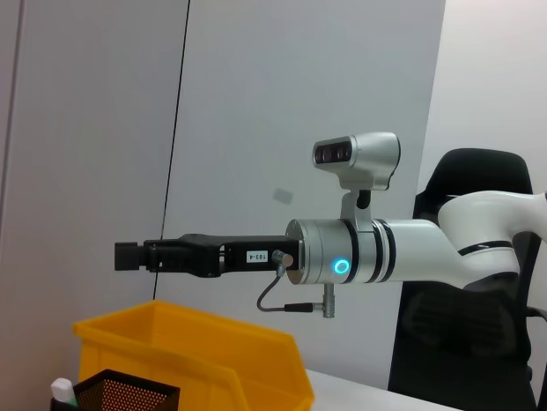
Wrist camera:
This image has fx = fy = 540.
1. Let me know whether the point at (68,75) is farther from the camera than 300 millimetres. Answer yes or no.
yes
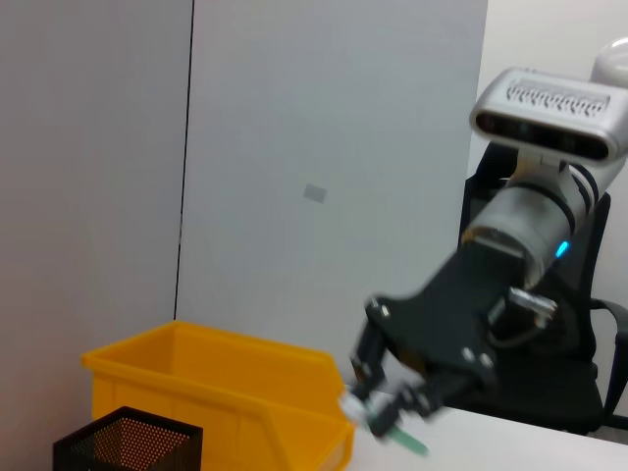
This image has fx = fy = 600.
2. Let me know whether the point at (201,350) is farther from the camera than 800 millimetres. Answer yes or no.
no
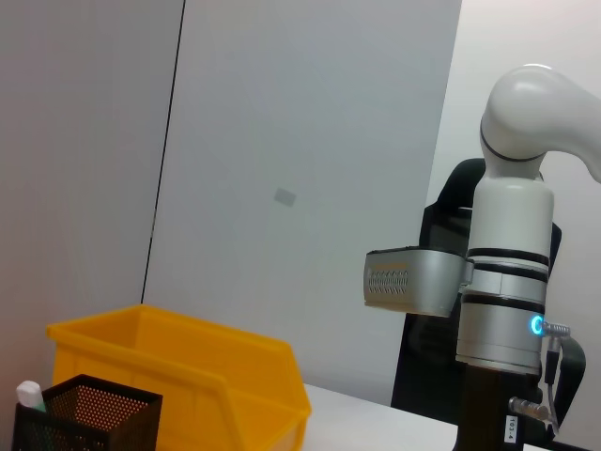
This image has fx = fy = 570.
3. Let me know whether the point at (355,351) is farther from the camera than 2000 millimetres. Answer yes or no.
no
